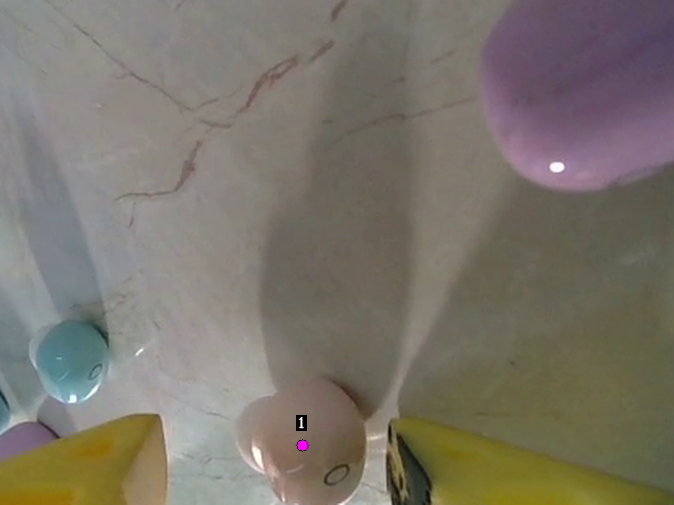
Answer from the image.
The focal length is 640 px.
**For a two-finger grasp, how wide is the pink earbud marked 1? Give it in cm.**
roughly 1.7 centimeters

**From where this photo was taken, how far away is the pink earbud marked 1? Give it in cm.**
roughly 8.6 centimeters

